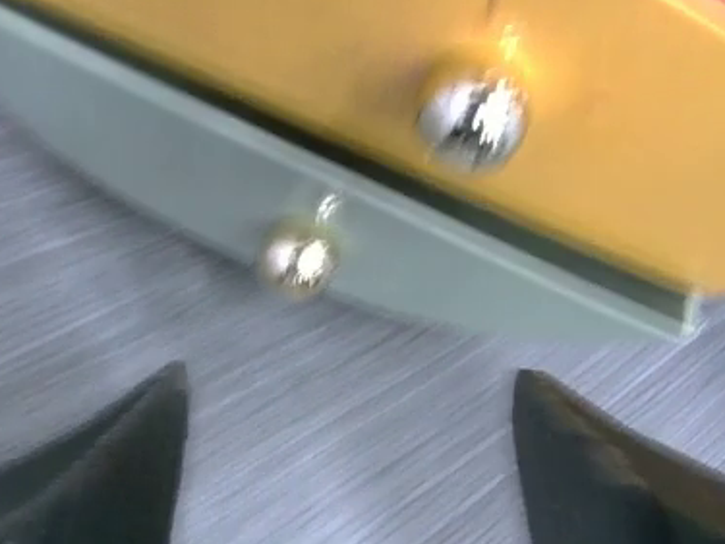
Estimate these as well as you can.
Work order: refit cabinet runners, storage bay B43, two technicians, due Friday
Q1. How much further from the camera does the point at (33, 293) appear to be than the bottom drawer near (142, 153)? Roughly is fine.
A1. 3 cm.

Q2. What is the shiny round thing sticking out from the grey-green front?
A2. A knob

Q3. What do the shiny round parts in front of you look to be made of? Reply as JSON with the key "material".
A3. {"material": "metal"}

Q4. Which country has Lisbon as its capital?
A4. Portugal

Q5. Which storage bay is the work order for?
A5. B43

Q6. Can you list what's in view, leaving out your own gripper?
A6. Orange-yellow drawer front, grey-green drawer front, two shiny knobs, grey streaked surface

